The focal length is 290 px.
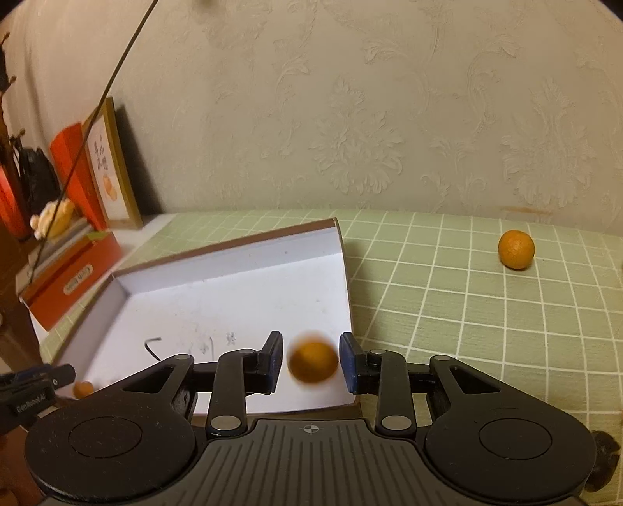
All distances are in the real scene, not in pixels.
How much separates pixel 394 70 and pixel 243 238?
27.4cm

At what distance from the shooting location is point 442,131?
0.989 ft

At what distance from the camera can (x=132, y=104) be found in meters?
0.501

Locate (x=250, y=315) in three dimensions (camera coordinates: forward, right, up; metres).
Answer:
(0.281, -0.058, -0.047)

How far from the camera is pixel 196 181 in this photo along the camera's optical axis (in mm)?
559

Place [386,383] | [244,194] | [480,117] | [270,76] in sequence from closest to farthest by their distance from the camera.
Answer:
[386,383] → [480,117] → [270,76] → [244,194]

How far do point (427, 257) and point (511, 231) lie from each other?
9.5cm

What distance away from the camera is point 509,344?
0.181 meters

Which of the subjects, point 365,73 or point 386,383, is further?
point 365,73

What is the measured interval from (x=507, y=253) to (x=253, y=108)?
0.399 metres

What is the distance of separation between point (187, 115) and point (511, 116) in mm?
524

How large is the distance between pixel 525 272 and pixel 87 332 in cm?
50.5

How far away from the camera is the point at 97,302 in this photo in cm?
31.9

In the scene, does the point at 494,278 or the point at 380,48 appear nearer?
the point at 494,278

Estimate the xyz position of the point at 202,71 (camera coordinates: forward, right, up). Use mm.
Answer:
(388, -181, 334)

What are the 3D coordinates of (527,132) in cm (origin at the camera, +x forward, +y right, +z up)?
(24.4, 25.6, 16.0)

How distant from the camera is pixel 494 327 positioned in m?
0.198

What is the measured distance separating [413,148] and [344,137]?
0.095 meters

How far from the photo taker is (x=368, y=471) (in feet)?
0.142

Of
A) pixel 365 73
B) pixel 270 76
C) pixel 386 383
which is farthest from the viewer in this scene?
pixel 270 76

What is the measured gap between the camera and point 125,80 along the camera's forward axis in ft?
1.522

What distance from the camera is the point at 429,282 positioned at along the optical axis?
260 millimetres

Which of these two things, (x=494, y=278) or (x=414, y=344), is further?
(x=494, y=278)
